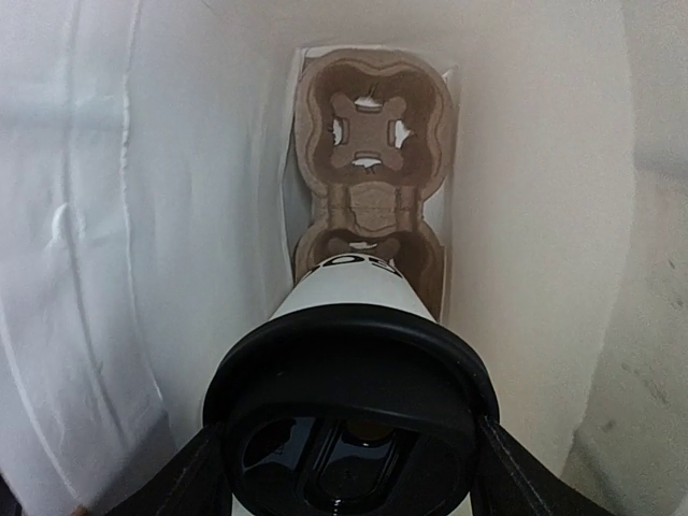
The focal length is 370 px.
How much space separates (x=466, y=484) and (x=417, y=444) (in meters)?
0.022

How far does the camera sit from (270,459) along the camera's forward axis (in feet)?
0.269

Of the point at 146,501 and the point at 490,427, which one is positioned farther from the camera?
the point at 490,427

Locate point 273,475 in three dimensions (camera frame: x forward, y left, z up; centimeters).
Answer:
(8.3, 1.9, -5.8)

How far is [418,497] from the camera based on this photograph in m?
0.086

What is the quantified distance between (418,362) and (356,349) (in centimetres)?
1.6

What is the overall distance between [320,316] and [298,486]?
0.156 ft

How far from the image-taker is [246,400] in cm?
7.9

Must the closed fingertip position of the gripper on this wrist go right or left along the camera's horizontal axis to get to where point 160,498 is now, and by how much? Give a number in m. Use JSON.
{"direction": "left", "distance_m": 0.039}

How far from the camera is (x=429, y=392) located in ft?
0.261

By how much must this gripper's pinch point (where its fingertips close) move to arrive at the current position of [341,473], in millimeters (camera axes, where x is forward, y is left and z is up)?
(-9, 2, -5)

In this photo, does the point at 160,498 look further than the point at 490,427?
No

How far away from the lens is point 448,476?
0.083 meters

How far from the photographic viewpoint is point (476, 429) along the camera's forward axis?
0.283ft

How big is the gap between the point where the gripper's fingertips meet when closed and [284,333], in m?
0.038

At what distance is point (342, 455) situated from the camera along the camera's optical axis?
0.083 meters

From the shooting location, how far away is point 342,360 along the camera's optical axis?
0.266 feet

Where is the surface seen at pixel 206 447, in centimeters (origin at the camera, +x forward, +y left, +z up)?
(7.9, 3.5, -4.8)

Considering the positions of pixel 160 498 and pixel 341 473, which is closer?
pixel 160 498

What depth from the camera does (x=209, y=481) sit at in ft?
0.254

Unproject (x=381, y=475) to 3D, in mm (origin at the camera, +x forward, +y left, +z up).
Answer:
(85, -9, -58)

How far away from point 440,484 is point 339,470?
2.8cm

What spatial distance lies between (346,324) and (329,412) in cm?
2.1

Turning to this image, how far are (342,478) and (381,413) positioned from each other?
0.102ft
